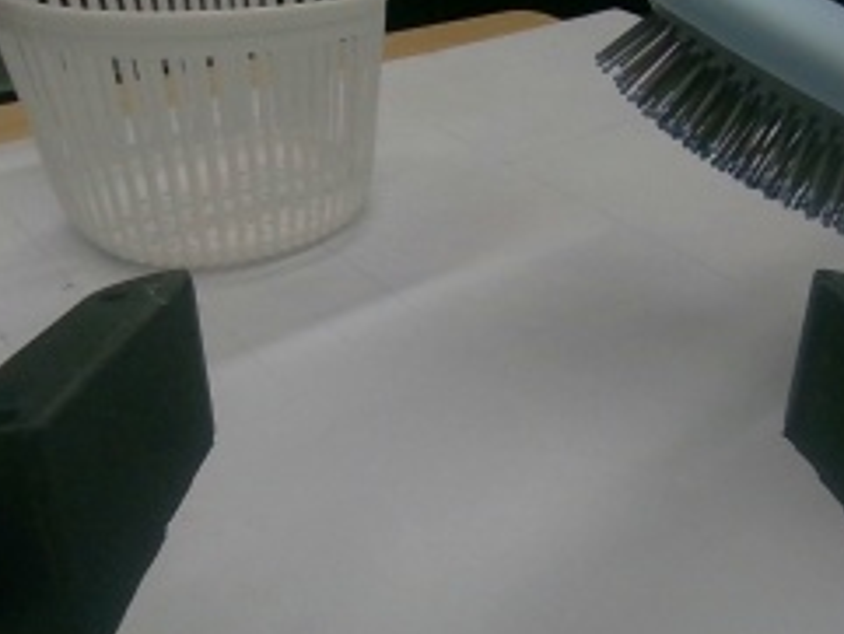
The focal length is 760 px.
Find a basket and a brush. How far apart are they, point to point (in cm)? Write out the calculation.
Basket: pixel (190, 50), depth ≈ 23.2 cm
Brush: pixel (765, 75), depth ≈ 18.0 cm
Gap in the image plane ≈ 15.8 cm
Depth gap = 23.2 − 18.0 = 5.2 cm
Total distance = √(gap in the image plane² + depth gap²) = √(15.8² + 5.2²) = 16.6 cm
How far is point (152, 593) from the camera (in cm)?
18.2
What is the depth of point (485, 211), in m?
0.342
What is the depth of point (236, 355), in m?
0.253
